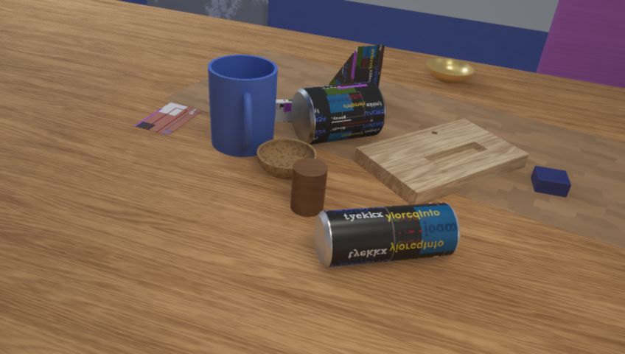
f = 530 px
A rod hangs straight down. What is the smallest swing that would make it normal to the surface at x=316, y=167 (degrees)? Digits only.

0

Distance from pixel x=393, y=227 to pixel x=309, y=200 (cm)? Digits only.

10.7

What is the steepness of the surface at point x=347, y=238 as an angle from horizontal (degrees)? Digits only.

53

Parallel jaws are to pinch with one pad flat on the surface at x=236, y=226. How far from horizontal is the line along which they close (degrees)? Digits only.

90

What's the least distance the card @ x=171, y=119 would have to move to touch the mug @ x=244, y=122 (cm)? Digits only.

5.2

